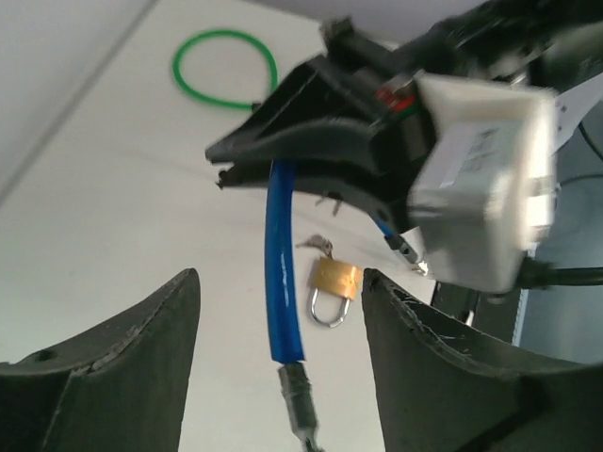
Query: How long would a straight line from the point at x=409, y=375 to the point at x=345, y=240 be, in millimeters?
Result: They're about 557 mm apart.
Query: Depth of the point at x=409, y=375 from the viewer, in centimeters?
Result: Estimated at 9.3 cm.
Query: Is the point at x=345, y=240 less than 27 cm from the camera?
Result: No.
